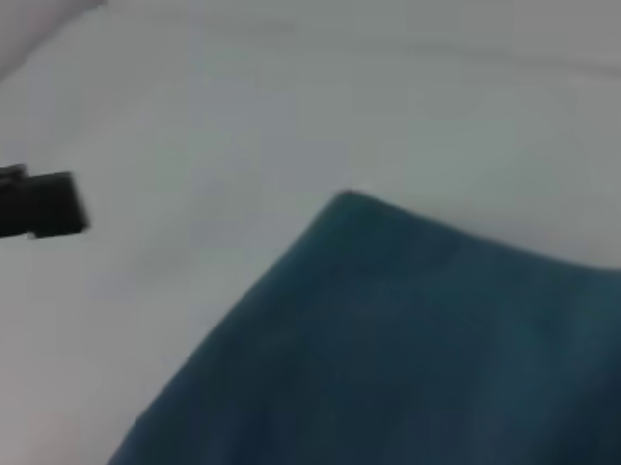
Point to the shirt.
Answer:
(484, 423)

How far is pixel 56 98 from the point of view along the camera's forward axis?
2.635 feet

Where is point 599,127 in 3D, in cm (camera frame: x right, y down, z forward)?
(13.5, -4.9, 47.7)

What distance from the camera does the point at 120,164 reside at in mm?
678

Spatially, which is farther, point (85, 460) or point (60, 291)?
point (60, 291)

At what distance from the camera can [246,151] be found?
24.23 inches

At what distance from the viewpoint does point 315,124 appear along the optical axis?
1.964 ft

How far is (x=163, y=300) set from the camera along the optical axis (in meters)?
0.552

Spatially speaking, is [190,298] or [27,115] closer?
[190,298]

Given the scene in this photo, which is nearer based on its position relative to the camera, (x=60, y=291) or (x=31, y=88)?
(x=60, y=291)

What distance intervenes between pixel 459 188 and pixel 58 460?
23.4cm

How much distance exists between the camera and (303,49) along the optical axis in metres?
0.669

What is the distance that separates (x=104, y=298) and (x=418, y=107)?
20.6cm

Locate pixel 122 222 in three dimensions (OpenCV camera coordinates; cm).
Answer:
(-11.5, -0.6, 62.7)

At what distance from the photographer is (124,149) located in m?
0.691

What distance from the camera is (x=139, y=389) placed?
0.511 metres

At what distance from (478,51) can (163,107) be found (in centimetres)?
24.1

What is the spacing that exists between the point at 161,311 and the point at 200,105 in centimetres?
18.8
